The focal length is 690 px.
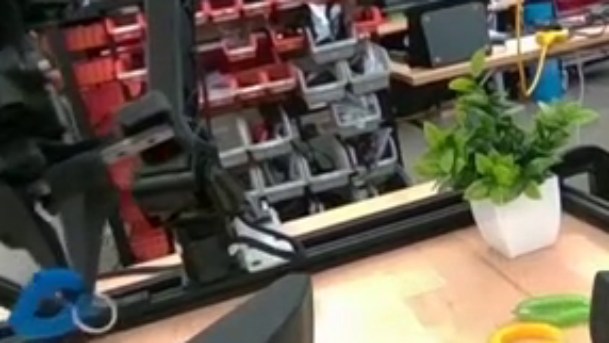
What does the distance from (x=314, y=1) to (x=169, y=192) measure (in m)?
1.70

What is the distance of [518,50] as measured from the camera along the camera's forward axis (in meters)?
2.29

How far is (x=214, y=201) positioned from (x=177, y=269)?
0.10 metres

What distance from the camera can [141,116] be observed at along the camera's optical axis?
46.5 centimetres

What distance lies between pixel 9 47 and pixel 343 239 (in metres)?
0.40

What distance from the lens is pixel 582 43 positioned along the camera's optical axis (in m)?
2.35

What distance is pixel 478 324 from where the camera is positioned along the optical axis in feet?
1.72

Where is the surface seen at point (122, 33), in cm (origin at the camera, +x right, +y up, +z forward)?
(-60.3, 46.6, 239.3)

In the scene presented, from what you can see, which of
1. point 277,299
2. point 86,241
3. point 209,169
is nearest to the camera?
point 277,299

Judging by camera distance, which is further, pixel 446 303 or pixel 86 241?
pixel 446 303

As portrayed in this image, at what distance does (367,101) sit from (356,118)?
0.07 metres

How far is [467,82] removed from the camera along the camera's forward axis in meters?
0.63

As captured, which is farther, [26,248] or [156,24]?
[156,24]

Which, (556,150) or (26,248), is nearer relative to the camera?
(26,248)

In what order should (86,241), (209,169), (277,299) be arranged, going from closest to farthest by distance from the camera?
1. (277,299)
2. (86,241)
3. (209,169)

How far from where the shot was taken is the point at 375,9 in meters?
2.33

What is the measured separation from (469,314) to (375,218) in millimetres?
230

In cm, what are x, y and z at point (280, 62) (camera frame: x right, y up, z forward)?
(-7.4, 36.3, 232.3)

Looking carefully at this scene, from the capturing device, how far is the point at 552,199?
1.981 feet

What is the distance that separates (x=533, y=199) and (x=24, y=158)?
0.39 meters

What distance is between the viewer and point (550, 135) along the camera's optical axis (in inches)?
23.31

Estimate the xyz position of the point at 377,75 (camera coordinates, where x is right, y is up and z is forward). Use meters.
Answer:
(0.253, 0.321, 2.291)

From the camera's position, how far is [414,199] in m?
0.79
